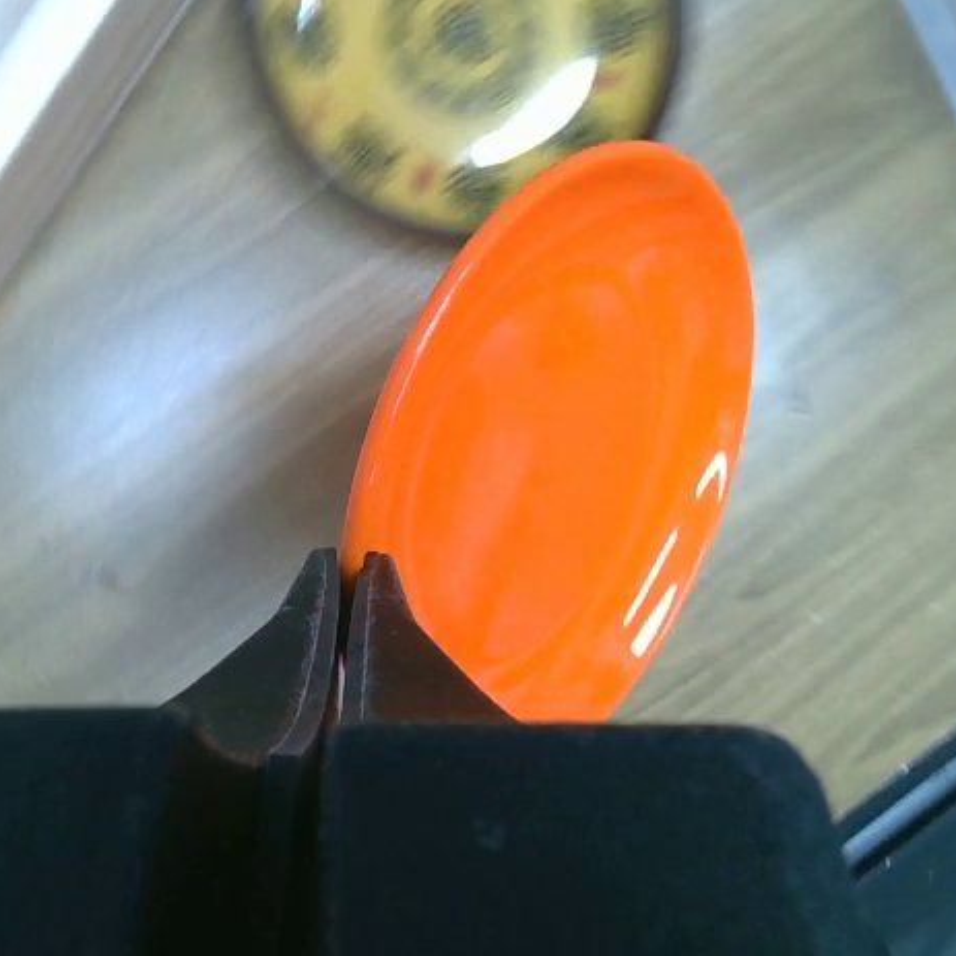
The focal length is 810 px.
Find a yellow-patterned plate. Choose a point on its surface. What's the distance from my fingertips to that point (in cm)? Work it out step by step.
Where the fingertips would meet: at (354, 572), depth ≈ 14.9 cm
Yellow-patterned plate: at (432, 83), depth ≈ 27.4 cm
Forward = object depth - fingertip depth = 27.4 - 14.9 = 12.5 cm
Right of the fingertips ≈ 2.1 cm
Down from the fingertips ≈ -15.0 cm
Total distance = √(forward² + right² + down²) = √(12.5² + 2.1² + (-15.0)²) = 19.6 cm
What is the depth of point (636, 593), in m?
0.223
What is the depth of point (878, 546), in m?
0.325
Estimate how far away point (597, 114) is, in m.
0.282
